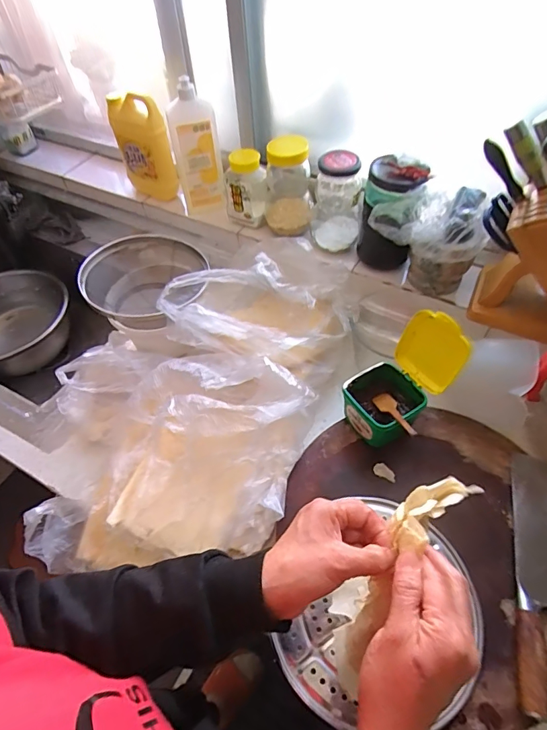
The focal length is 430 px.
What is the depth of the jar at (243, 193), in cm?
83.4
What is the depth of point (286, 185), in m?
0.746
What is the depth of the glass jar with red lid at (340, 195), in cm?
76.2
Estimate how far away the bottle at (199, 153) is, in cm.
83.2
